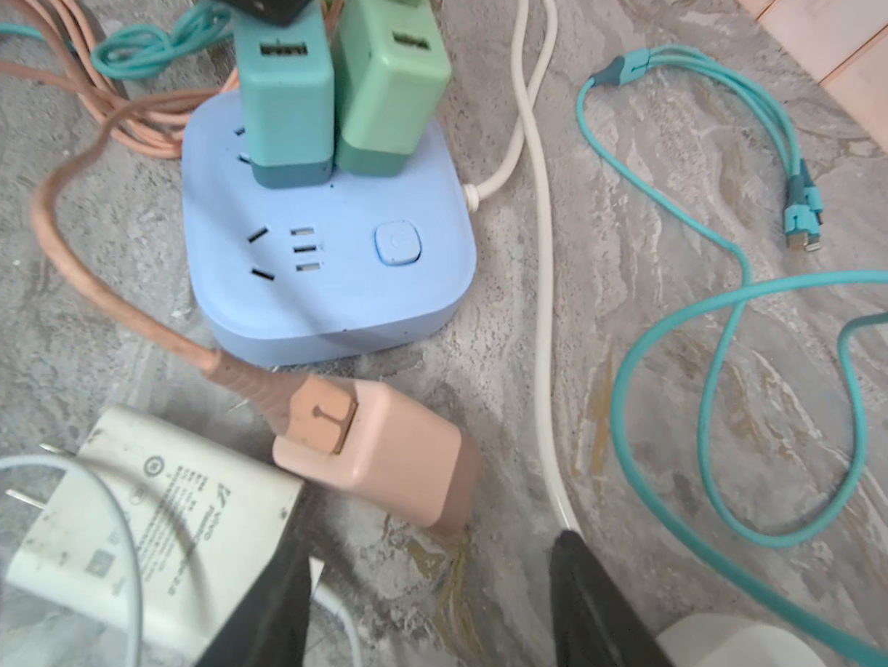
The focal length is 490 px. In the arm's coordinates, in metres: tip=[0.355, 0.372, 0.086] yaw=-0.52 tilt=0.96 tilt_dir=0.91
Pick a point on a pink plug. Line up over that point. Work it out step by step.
Pink plug: at (387, 452)
Where the gripper would land: (372, 556)
Error right in the picture ≈ -0.003 m
Error up in the picture ≈ 0.022 m
Picture right, in the arm's axes = (cos(yaw), sin(yaw)) = (cos(-0.52), sin(-0.52)) = (0.868, -0.497)
Picture up, in the arm's axes = (-sin(yaw), cos(yaw)) = (0.497, 0.868)
Move = error right × picture right + error up × picture up = -0.003 × (0.868, -0.497) + 0.022 × (0.497, 0.868) = (0.008, 0.021) m
Goal = tip + move = (0.355, 0.372) + (0.008, 0.021) = (0.363, 0.393) m
Length of the move = √(0.008² + 0.021²) = 0.022 m
Lined up to begin with (within 0.02 m)? 0.022 ≥ 0.02, so no
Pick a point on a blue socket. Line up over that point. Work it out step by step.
Blue socket: at (349, 278)
Where the gripper would land: (372, 556)
Error right in the picture ≈ -0.015 m
Error up in the picture ≈ 0.077 m
Picture right, in the arm's axes = (cos(yaw), sin(yaw)) = (cos(-0.52), sin(-0.52)) = (0.868, -0.497)
Picture up, in the arm's axes = (-sin(yaw), cos(yaw)) = (0.497, 0.868)
Move = error right × picture right + error up × picture up = -0.015 × (0.868, -0.497) + 0.077 × (0.497, 0.868) = (0.025, 0.074) m
Goal = tip + move = (0.355, 0.372) + (0.025, 0.074) = (0.380, 0.446) m
Length of the move = √(0.025² + 0.074²) = 0.078 m
Lined up to begin with (within 0.02 m)? 0.078 ≥ 0.02, so no
